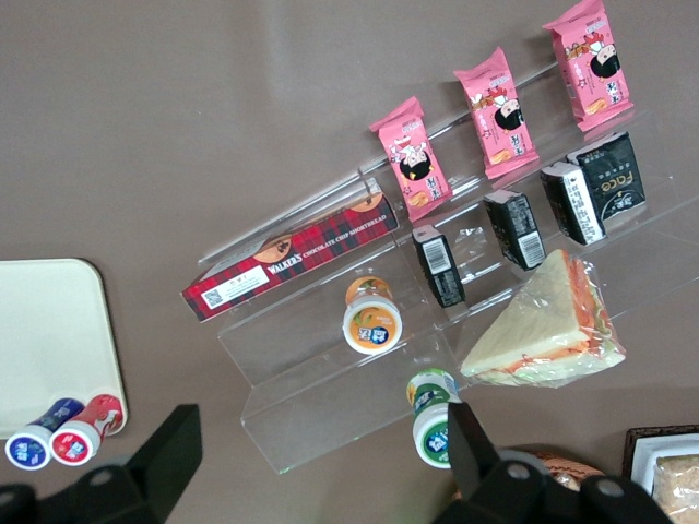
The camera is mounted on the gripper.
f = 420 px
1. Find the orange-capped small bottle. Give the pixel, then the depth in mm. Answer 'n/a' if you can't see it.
<371, 319>, 389 mm
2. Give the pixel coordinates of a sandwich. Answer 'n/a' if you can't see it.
<545, 329>
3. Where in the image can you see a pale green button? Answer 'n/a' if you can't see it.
n/a
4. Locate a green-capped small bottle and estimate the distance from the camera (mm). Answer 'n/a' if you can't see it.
<434, 431>, 350 mm
